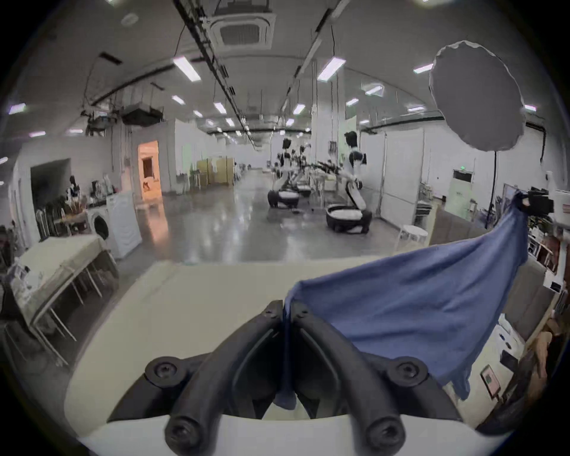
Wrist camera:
For this image, determine the depth of point column 387, row 208. (Unit: feet) About 9.5 ft
How much further away from here is point column 351, row 223 than point column 181, row 306 (feet)? About 5.9 ft
Estimate depth: point column 287, row 256. (Unit: feet) About 6.4 ft
Judging from the image, how far is point column 287, row 256 from point column 259, row 208 (feet)? About 7.1 ft
Out of point column 259, row 208 and point column 199, row 310, which one is the farther away? Point column 259, row 208
